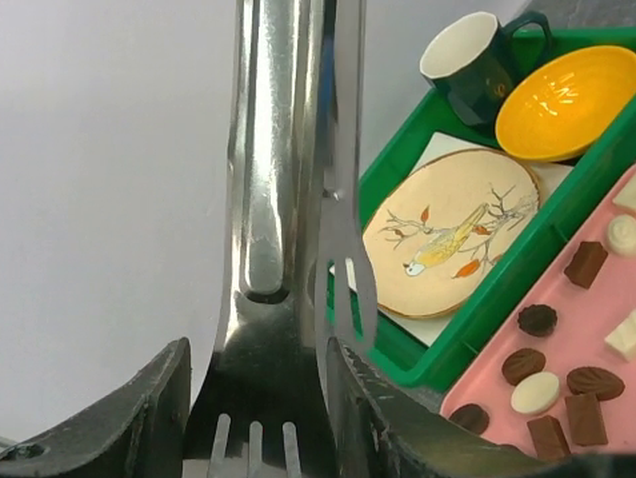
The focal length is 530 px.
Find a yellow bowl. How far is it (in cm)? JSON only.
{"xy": [563, 106], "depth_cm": 49.5}
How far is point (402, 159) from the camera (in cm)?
62.4
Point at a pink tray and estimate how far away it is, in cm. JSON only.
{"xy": [628, 283], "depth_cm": 40.6}
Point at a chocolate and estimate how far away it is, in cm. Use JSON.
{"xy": [590, 257], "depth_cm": 42.4}
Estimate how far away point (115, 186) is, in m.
0.604
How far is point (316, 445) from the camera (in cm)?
12.5
